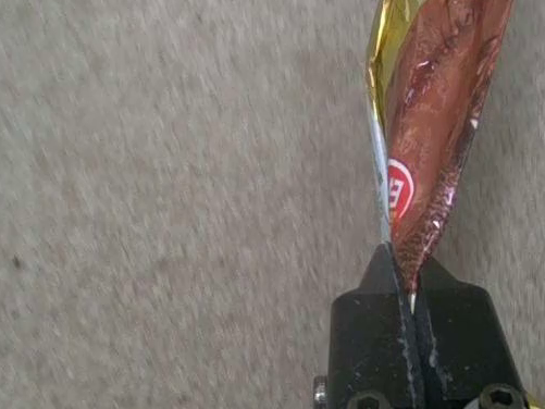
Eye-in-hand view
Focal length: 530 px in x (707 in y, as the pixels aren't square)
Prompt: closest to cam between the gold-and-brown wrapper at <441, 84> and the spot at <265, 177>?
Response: the gold-and-brown wrapper at <441, 84>

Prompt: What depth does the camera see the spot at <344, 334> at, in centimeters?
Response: roughly 11.0 centimeters

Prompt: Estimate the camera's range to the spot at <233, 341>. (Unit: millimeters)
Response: roughly 146 millimeters

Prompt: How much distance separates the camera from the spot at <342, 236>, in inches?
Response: roughly 6.3 inches

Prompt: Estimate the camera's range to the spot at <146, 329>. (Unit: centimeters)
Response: roughly 15.0 centimeters

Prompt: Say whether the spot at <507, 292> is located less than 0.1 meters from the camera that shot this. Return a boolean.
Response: false

